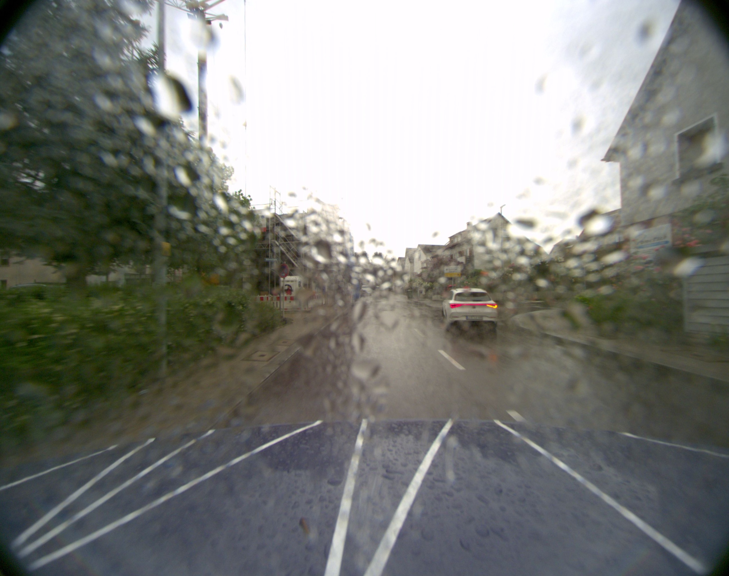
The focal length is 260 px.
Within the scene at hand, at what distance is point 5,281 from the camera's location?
969 inches

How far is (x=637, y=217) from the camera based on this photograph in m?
9.48

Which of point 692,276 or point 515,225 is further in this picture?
point 515,225

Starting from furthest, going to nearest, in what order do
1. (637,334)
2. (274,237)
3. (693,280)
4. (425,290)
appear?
(425,290) > (274,237) > (637,334) > (693,280)

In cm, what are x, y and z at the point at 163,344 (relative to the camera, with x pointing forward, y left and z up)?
(413, 327, -87)

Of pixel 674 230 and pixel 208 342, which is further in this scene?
pixel 674 230

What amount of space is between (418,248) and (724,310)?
5124 cm

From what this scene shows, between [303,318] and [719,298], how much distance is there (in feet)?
43.2

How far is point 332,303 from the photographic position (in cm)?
2131

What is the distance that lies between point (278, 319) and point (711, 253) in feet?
35.7

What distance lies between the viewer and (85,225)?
191 inches

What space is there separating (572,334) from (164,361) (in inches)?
400

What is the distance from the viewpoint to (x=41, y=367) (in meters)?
2.56

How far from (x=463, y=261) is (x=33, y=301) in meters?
35.9

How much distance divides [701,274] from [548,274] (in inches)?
772

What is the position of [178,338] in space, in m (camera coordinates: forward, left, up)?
(4.36, 3.19, -0.81)

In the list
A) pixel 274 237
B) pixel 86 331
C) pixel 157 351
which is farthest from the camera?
pixel 274 237

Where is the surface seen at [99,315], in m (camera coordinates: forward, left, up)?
(3.60, 3.74, -0.35)

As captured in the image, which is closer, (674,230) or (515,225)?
(674,230)

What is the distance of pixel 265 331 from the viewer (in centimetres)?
822

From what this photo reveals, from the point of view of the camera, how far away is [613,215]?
30970mm

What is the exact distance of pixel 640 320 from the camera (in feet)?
21.3

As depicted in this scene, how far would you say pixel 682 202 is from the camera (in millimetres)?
8142
